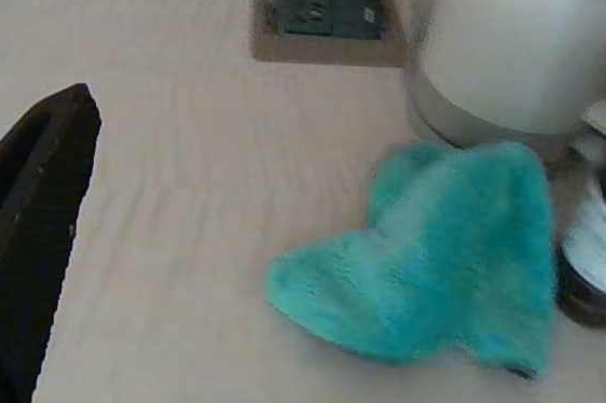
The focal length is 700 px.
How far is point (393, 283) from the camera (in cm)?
37.1
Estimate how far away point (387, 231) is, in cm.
39.6
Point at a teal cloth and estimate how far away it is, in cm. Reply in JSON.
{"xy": [410, 287], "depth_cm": 36.9}
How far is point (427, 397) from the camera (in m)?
0.376
